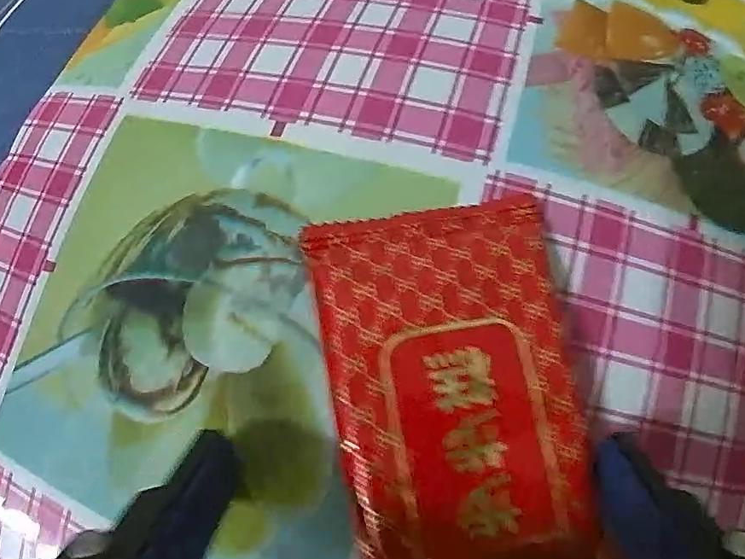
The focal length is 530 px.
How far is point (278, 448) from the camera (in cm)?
11.9
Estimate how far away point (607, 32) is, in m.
0.155
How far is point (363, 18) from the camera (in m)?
0.157
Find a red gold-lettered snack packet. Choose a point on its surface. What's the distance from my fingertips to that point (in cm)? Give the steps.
Where the fingertips would meet: at (410, 434), depth ~ 13.1 cm
Red gold-lettered snack packet: at (463, 445), depth ~ 11.0 cm
Forward = object depth - fingertip depth = 11.0 - 13.1 = -2.1 cm
Right of the fingertips ~ 1.1 cm
Down from the fingertips ~ -0.3 cm
Distance = sqrt(forward**2 + right**2 + down**2) = sqrt((-2.1)**2 + 1.1**2 + (-0.3)**2) = 2.4 cm
